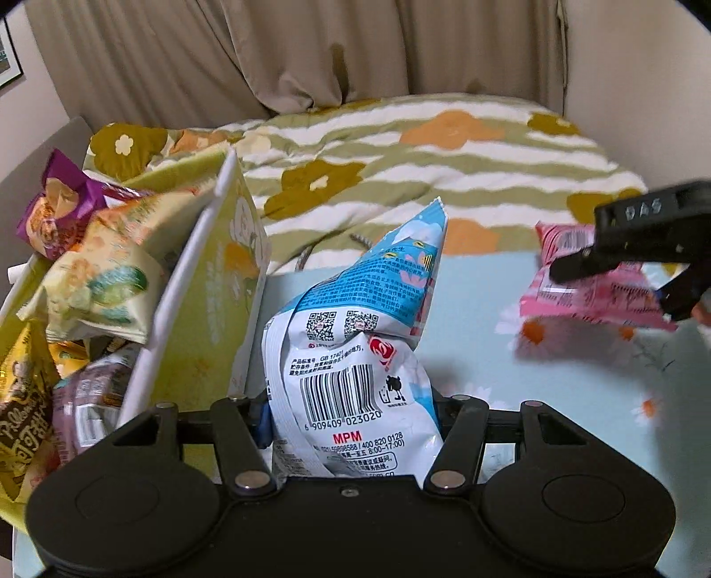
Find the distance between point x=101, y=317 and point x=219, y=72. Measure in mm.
About 1352 mm, straight-line.
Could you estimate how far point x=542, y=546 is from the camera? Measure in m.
Roughly 0.037 m from the viewpoint.
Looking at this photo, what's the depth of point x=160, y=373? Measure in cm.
Roughly 13.5 cm from the viewpoint.
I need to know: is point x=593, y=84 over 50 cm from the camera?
Yep
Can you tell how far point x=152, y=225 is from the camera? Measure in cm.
It's about 15.9 cm away.
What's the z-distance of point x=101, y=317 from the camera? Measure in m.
0.126 m.
